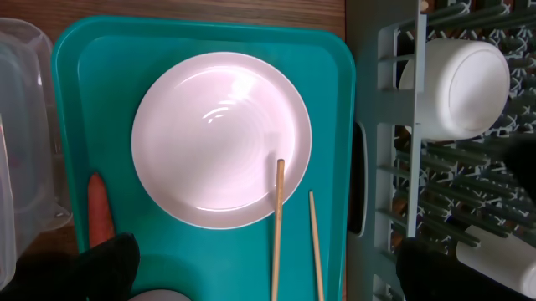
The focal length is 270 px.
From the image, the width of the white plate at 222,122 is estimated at 186mm.
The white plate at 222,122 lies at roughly 296mm from the camera.
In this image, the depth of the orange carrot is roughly 265mm.
